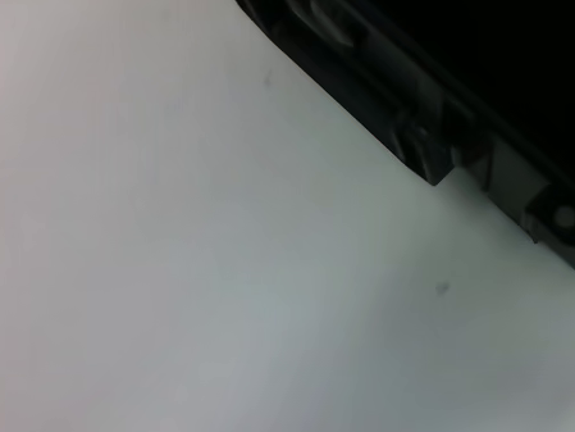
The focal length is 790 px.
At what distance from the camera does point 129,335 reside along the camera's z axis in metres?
0.334

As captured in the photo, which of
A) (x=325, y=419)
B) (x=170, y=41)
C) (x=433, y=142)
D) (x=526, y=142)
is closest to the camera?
(x=526, y=142)

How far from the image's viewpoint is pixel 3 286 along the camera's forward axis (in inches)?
13.78

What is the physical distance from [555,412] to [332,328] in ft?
0.295

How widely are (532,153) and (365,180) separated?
0.108 metres

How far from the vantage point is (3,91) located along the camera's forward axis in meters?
0.368

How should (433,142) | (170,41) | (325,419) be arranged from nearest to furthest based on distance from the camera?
(433,142) < (325,419) < (170,41)

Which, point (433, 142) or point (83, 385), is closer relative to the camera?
point (433, 142)

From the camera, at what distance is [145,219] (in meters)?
0.342

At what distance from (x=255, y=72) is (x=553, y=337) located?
16.4 centimetres

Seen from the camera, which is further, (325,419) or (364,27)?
(325,419)

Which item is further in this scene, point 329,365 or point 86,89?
point 86,89

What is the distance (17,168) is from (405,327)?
0.606ft

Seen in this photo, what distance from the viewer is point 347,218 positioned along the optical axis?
321 mm

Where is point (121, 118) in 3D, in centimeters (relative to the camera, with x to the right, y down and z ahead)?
(-7.3, -4.3, 35.4)

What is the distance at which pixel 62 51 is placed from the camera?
0.367 m

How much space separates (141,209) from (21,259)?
0.189 feet

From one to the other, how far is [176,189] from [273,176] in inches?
1.70

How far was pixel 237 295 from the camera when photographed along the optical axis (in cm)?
32.6

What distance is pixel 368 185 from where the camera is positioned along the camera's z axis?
323 millimetres

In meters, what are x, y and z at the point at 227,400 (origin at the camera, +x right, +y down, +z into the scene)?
(-0.024, 0.074, 0.319)

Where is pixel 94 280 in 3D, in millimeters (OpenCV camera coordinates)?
(-82, 27, 342)

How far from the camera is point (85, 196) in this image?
1.149 ft
